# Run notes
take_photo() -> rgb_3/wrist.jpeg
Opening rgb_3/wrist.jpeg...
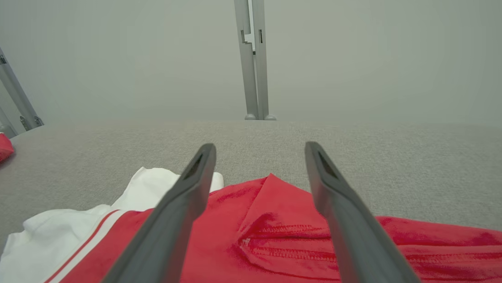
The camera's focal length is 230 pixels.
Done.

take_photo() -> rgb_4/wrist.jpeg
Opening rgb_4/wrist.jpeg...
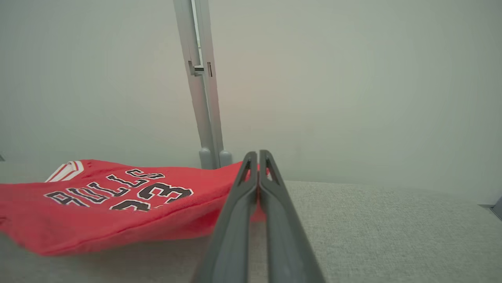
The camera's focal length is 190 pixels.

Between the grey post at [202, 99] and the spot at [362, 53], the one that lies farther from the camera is the grey post at [202, 99].
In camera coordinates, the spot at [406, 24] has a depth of 40 cm.
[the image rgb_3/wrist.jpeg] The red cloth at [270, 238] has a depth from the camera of 19 cm.
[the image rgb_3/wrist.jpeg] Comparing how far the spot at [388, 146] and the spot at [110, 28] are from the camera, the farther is the spot at [110, 28].
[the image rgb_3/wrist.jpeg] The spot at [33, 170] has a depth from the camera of 35 cm.
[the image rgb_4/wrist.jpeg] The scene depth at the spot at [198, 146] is 64 cm.
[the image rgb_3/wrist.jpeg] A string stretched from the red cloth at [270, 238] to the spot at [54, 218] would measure 22 cm.
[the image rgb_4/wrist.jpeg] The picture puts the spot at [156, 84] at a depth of 55 cm.
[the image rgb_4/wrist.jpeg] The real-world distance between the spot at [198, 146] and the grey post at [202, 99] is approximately 17 cm.
